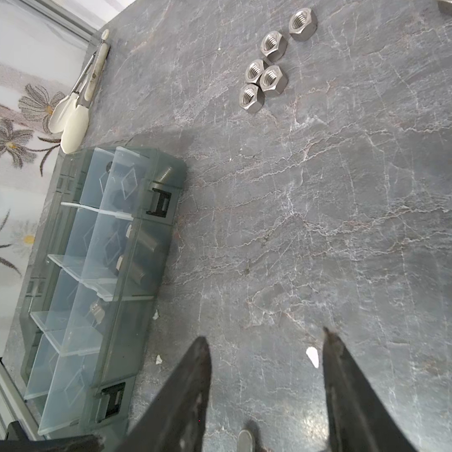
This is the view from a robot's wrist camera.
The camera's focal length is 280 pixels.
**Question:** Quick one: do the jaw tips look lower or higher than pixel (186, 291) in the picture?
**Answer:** lower

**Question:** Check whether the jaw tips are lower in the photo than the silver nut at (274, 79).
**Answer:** yes

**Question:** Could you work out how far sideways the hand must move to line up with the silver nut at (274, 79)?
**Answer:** right by 1.3 cm

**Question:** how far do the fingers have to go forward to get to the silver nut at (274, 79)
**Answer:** 21.6 cm

